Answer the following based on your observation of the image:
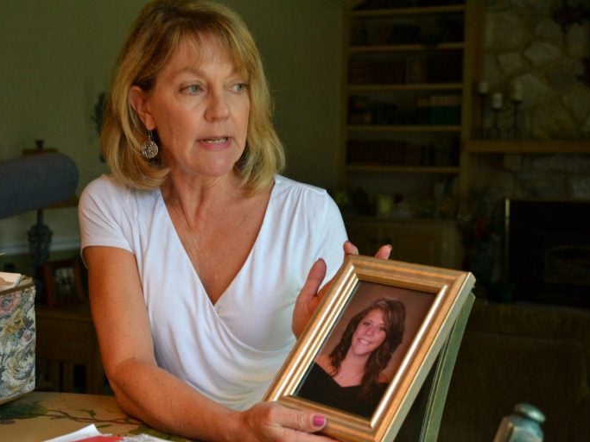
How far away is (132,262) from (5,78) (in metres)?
2.71

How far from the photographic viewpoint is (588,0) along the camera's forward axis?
6.71m

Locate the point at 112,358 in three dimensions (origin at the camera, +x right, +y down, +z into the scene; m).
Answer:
(-0.28, 0.22, 1.28)

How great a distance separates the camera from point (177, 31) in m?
1.39

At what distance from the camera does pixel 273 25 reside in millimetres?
6282

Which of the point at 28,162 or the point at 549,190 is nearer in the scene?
the point at 28,162

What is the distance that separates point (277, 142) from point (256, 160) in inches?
2.3

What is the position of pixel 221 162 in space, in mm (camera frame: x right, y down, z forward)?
(-125, -99, 1398)

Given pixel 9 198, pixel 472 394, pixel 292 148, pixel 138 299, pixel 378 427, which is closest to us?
pixel 9 198

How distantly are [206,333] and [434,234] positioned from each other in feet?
18.1

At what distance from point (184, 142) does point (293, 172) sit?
544 centimetres

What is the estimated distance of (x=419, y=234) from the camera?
270 inches

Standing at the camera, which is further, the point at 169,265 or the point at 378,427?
the point at 169,265

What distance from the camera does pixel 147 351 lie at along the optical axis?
1310 millimetres

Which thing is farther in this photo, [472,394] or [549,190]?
[549,190]

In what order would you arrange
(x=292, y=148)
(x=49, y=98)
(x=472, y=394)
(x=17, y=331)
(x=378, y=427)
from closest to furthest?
(x=378, y=427) < (x=17, y=331) < (x=472, y=394) < (x=49, y=98) < (x=292, y=148)

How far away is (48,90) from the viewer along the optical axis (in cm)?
408

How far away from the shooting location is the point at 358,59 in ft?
25.2

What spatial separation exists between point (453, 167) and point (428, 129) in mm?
397

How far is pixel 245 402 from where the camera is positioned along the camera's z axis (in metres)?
1.39

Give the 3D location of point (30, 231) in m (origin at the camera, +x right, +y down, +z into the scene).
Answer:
(-1.16, 0.05, 3.61)

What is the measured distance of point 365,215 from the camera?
24.1ft

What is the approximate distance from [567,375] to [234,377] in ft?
4.56
